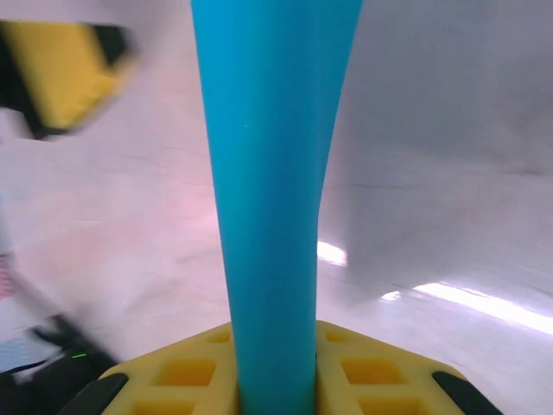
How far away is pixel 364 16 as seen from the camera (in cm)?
13.9

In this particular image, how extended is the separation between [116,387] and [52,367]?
440 mm

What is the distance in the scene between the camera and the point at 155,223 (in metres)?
0.27

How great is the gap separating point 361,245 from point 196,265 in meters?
0.13

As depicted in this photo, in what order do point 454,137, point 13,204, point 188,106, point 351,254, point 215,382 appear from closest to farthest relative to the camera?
1. point 215,382
2. point 454,137
3. point 351,254
4. point 188,106
5. point 13,204

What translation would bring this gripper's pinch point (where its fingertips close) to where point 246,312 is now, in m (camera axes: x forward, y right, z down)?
(-0.036, -0.006, -0.018)

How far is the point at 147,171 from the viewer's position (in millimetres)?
257

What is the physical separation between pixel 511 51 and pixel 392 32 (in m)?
0.04

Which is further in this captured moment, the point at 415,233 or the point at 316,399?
the point at 415,233

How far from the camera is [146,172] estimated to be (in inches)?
10.15

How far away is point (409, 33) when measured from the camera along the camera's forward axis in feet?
0.43

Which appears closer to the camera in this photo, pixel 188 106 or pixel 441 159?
pixel 441 159

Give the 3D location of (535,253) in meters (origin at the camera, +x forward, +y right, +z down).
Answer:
(0.127, 0.099, 0.017)

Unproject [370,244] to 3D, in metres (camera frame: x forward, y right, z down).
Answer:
(0.166, 0.048, 0.017)

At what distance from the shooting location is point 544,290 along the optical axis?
0.420 feet

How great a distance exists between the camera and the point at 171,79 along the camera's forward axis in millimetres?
215

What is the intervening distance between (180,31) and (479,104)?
165 millimetres

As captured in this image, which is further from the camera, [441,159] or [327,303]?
[327,303]

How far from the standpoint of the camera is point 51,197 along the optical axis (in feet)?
1.24

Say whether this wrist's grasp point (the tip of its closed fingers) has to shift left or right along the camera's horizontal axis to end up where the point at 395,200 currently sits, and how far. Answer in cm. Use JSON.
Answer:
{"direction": "right", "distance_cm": 5.4}

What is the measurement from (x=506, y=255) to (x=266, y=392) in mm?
118

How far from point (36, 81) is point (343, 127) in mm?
162

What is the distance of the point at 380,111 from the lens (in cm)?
14.5

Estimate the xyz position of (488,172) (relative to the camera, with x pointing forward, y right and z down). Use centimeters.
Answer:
(12.8, 8.2, -1.4)

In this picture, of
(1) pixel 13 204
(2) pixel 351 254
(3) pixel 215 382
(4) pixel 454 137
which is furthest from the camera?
(1) pixel 13 204

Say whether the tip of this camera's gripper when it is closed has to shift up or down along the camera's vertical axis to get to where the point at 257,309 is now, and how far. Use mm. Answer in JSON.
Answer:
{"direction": "up", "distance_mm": 19}

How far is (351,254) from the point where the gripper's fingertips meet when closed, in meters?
0.09
